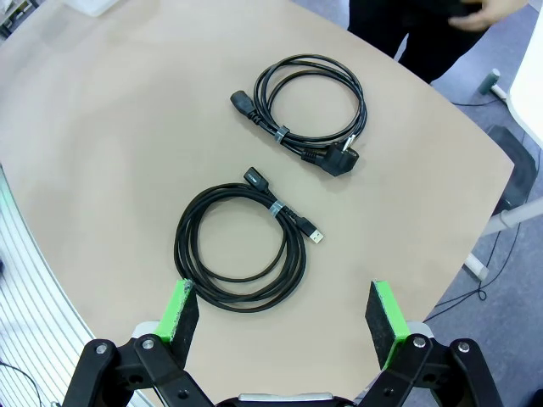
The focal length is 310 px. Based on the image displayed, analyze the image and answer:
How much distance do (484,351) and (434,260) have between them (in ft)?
3.883

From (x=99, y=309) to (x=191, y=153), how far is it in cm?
25.1

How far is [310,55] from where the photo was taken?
16.08 inches

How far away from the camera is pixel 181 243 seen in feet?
1.191

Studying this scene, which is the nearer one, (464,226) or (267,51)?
(464,226)

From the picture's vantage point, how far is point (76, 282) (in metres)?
0.370

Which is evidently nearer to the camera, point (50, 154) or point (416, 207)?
point (416, 207)

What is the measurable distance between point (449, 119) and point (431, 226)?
0.167m

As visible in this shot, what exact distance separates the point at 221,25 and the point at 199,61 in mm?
89

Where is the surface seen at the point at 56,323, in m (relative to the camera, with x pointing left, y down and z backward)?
(0.325, 0.170, -0.358)

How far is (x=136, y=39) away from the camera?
470 mm

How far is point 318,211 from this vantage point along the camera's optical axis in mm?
370

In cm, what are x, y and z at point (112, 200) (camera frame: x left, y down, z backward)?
(22.7, -1.5, -39.5)

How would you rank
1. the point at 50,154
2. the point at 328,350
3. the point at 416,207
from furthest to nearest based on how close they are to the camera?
1. the point at 50,154
2. the point at 416,207
3. the point at 328,350

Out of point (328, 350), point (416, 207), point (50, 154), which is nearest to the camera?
point (328, 350)

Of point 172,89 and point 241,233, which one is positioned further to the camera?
point 172,89

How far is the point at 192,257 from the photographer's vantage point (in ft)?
1.200

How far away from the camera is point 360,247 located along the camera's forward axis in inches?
14.02

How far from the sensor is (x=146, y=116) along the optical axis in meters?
0.423

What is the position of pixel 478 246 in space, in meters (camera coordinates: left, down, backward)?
(-0.922, 0.160, -1.158)

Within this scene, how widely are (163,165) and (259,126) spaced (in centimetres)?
14.2

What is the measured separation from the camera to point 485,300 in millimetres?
1101

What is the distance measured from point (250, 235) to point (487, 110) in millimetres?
1626
